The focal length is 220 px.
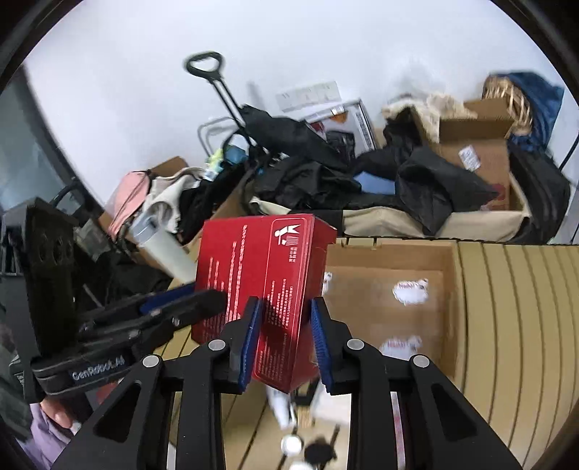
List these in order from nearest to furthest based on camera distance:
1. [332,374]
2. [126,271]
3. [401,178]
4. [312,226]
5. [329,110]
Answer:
[332,374], [312,226], [401,178], [329,110], [126,271]

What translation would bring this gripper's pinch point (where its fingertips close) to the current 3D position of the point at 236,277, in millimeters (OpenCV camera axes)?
(-35, -14, 20)

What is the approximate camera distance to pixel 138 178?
1089 mm

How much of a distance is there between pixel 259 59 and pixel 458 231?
0.867m

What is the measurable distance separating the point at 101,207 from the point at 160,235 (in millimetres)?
1324

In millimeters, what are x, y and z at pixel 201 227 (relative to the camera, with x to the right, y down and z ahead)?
(-278, -56, 700)

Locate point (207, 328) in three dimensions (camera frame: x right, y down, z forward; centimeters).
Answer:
(-6.2, 6.6, 16.0)

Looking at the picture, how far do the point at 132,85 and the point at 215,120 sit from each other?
25.51 inches

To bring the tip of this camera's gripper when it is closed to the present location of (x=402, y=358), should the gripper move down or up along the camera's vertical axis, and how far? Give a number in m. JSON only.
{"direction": "down", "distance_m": 0.125}

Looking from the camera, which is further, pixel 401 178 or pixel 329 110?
pixel 329 110

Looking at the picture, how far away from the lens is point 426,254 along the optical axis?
0.987 ft

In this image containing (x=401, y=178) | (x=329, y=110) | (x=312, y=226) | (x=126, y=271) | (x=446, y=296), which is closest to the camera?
(x=312, y=226)

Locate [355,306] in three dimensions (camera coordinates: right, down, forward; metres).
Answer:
(0.113, 0.100, 0.339)

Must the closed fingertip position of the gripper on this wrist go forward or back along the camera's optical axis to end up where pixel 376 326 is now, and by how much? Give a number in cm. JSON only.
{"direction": "forward", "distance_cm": 17.5}

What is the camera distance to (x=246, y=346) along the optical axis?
3.24 inches

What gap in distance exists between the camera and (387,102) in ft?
1.998

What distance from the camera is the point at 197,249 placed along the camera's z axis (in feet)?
2.045

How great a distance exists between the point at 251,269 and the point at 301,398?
24.4 cm

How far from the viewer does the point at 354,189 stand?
53.0cm

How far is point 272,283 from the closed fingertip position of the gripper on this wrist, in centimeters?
1.6

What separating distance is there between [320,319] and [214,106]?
1049 mm

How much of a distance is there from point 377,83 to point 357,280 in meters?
0.679

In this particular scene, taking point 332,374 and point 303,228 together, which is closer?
point 332,374

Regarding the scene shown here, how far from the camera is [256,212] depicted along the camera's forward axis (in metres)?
0.651

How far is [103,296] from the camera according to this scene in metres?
0.691

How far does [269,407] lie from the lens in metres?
0.273

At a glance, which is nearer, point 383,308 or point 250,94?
point 383,308
